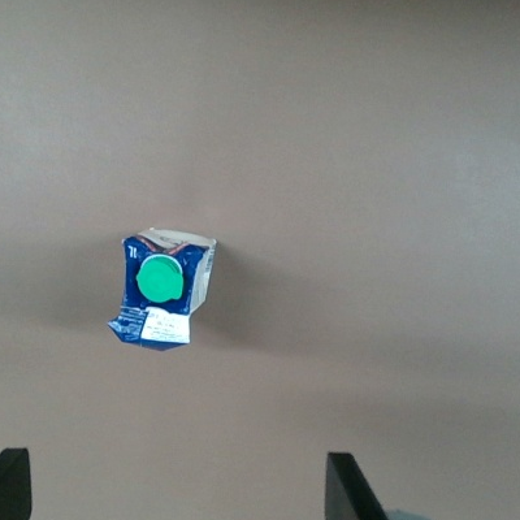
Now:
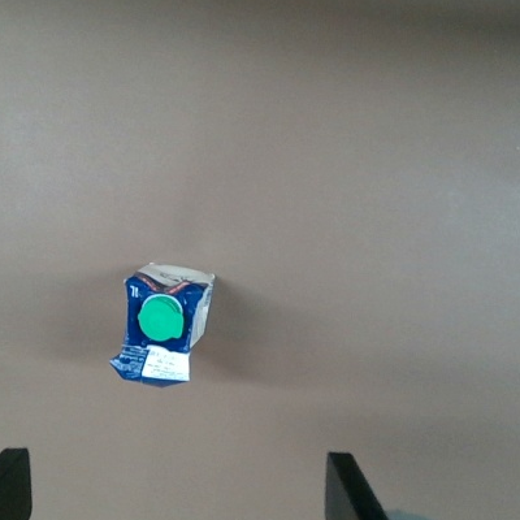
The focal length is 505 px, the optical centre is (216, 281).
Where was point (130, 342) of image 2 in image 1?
[129, 304]
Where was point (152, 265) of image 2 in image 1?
[152, 230]
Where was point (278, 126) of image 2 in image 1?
[282, 85]
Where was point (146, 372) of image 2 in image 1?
[145, 334]
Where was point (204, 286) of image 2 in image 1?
[205, 249]
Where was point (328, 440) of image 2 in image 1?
[330, 412]
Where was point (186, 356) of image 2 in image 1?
[186, 318]
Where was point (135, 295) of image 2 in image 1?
[134, 256]
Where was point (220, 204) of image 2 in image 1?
[221, 167]
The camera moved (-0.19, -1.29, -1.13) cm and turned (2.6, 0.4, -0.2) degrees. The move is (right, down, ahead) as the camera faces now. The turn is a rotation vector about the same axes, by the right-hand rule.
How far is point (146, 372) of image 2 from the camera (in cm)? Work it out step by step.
In image 1: (145, 334)
Lens distortion: small
With the camera's turn undone = (145, 334) rotated by (-2.6, -0.4, 0.2) degrees = (141, 357)
Disparity in y = 357 - 372 = -15 px
Pixels from centre = 357 - 281 = 76 px
Depth = (focal length · move down - pixels from centre · move ahead) / disparity = (505 · (-1.29) - 76 · (-1.13)) / (-15) = (-651.45 - (-85.88)) / (-15) = -565.57 / (-15) = 37.7 cm
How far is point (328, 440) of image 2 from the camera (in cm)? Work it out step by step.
In image 1: (330, 412)
Lens distortion: small
With the camera's turn undone = (330, 412) rotated by (-2.6, -0.4, 0.2) degrees = (327, 437)
Disparity in y = 437 - 440 = -3 px, too small to triangulate
Estimated depth ≈ 57.7 cm
